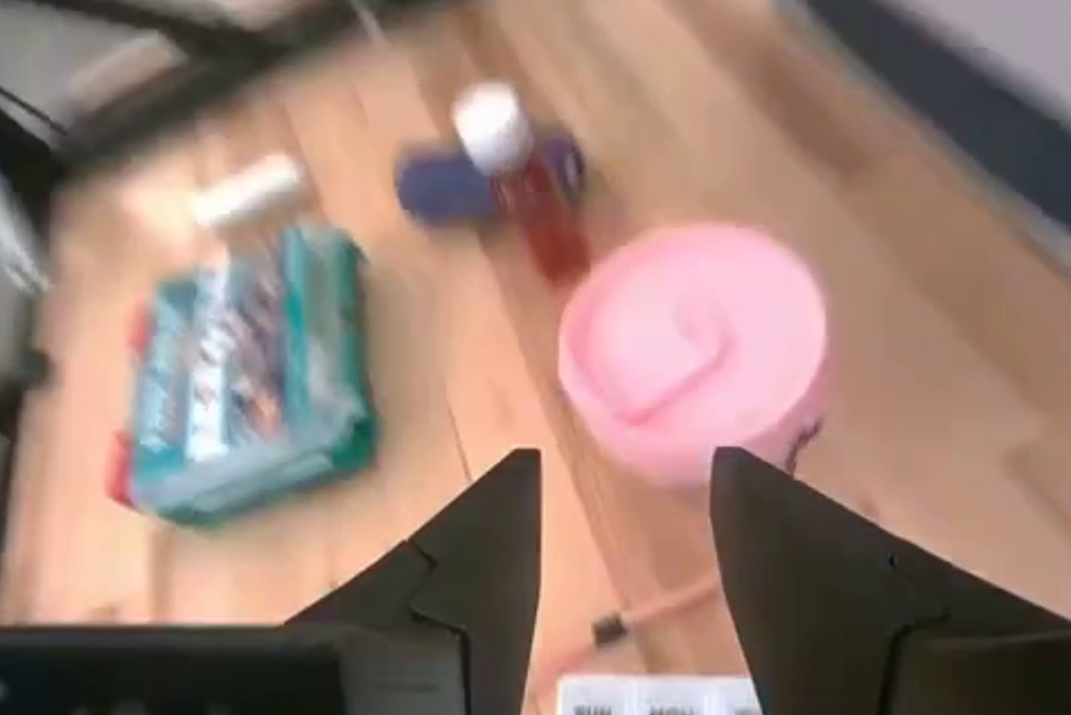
The pink round tub at (693, 325) lies, in relation to the red bottle at (492, 122), on the right side of it in the image.
The way the pink round tub at (693, 325) must go, vertically in the frame, to land at the red bottle at (492, 122) is up.
